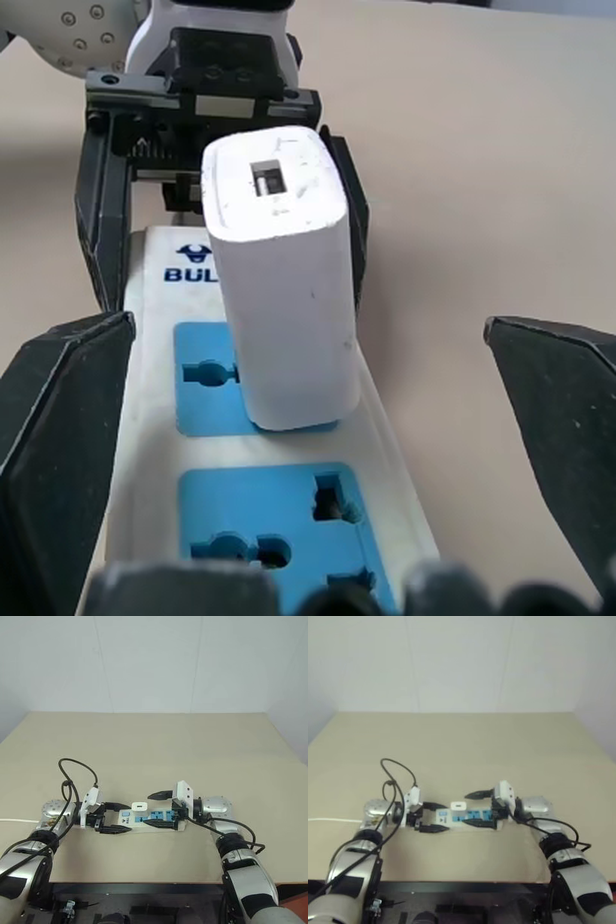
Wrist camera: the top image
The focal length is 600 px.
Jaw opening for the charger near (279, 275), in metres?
0.023 m
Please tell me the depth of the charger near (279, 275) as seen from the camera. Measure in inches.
4.0 in
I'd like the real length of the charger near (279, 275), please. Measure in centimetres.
6.0 cm
